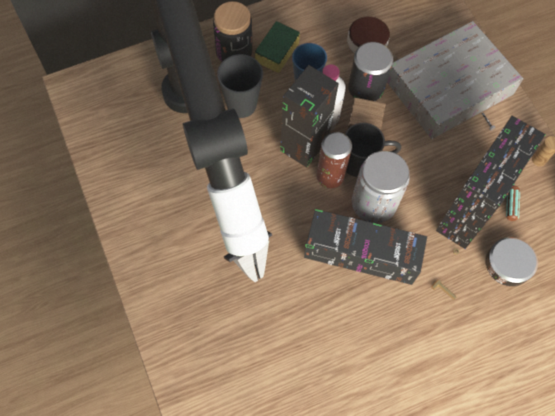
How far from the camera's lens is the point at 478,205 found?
1.17 meters

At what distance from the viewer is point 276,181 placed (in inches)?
53.69

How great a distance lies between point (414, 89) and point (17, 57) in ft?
4.79

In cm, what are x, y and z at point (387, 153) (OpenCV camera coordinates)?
(19.2, -9.4, 123.4)

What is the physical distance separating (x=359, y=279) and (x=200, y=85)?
491 millimetres

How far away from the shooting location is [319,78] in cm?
121.6

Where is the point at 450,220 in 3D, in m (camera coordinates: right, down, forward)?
(0.307, 0.023, 1.264)

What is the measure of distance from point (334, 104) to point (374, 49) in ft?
0.55

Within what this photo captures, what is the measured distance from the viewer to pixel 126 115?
1.41m

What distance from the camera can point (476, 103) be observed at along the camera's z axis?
137.3 cm

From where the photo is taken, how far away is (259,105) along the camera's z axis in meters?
1.43

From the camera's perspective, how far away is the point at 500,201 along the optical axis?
3.705ft

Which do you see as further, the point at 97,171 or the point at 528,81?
the point at 528,81

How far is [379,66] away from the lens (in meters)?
1.34

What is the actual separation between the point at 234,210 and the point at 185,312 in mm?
298

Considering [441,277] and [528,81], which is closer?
[441,277]

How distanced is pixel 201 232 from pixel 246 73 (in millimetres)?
328

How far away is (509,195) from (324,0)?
0.58m

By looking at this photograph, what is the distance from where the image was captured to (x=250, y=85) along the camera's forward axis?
1407 mm

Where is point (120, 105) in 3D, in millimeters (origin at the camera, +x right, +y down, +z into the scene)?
(-322, -210, 1423)
